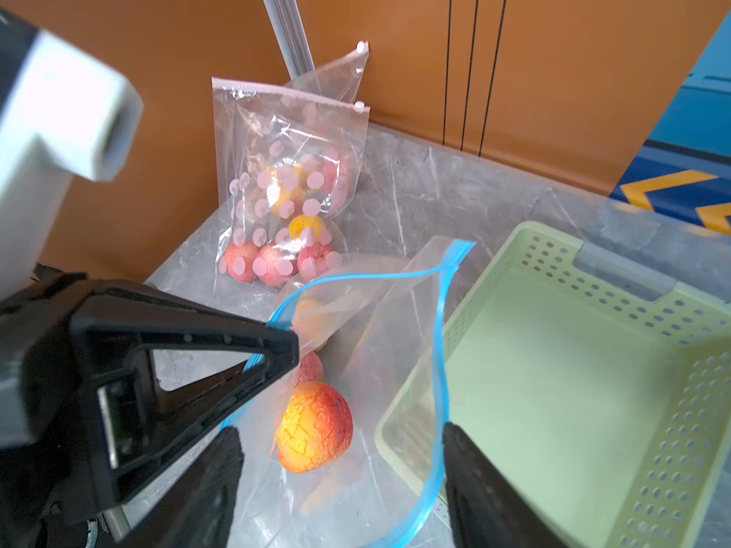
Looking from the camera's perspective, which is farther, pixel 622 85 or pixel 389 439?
pixel 622 85

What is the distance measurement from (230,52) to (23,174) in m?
0.617

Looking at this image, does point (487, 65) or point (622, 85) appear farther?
point (487, 65)

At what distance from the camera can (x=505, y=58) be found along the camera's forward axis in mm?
440

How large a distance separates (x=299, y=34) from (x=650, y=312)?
709mm

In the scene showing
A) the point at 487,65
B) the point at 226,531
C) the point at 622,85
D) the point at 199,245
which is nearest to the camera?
the point at 226,531

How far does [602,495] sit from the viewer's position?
12.49 inches

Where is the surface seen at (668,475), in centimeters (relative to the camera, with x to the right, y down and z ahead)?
(25.3, 15.8, 28.6)

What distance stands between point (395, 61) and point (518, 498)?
614mm

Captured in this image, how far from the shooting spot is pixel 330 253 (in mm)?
449

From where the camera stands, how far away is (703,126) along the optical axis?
1.239ft

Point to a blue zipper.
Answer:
(435, 361)

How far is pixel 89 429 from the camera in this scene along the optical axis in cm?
8.8

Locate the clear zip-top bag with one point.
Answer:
(386, 341)

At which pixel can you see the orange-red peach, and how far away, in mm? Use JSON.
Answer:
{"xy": [314, 433], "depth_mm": 234}

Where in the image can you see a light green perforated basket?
(718,428)

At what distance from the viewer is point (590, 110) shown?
1.408 ft

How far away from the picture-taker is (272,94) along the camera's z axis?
484 mm

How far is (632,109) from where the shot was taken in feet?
1.321

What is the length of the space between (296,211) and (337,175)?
0.080m

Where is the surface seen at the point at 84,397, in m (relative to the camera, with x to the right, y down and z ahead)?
(-0.084, 0.034, 0.085)
